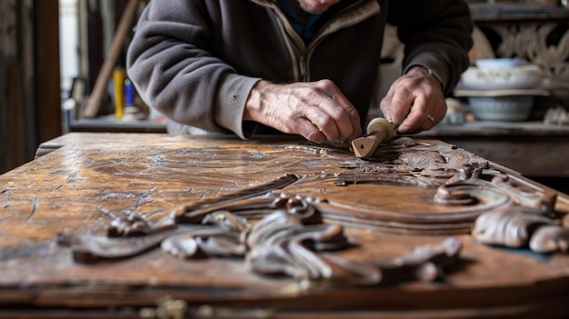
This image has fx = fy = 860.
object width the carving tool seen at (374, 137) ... 0.03 meters.
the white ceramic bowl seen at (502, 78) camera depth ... 2.19 meters.
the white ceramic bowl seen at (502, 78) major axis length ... 0.21 meters.
